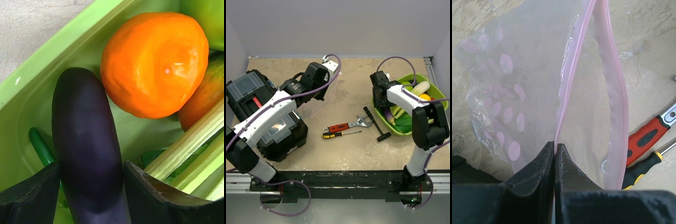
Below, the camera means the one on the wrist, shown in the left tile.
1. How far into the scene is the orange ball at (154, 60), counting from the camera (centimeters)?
That's 12.7 cm.
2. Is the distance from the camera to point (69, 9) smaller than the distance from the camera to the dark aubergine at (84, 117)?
no
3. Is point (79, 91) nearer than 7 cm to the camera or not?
no
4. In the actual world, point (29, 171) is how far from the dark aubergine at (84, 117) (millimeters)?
About 85 mm.
